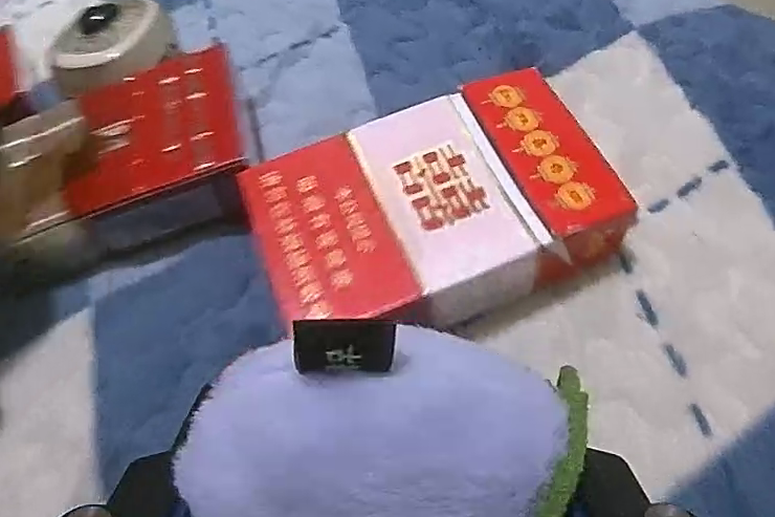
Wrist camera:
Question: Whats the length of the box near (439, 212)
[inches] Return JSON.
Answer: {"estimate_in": 3.9}

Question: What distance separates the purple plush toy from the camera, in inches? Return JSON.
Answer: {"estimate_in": 3.2}

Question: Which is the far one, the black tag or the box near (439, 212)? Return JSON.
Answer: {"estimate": "box"}

